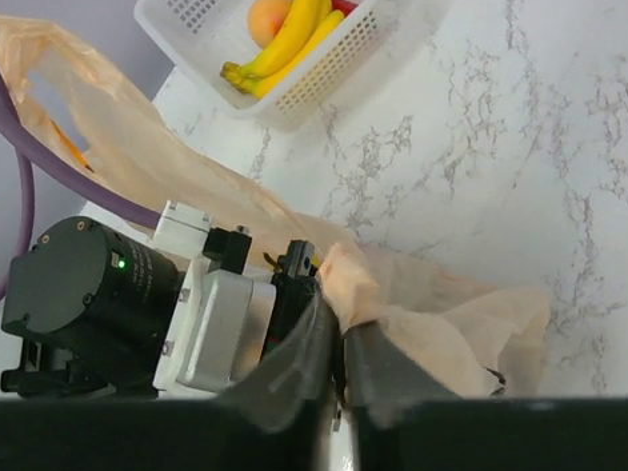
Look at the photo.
What is the distance between the camera and the spot at pixel (195, 424)?
34 millimetres.

farther from camera: the spot at pixel (136, 262) than the spot at pixel (78, 374)?
No.

i need the depth for the spot at pixel (71, 15)
779 millimetres.

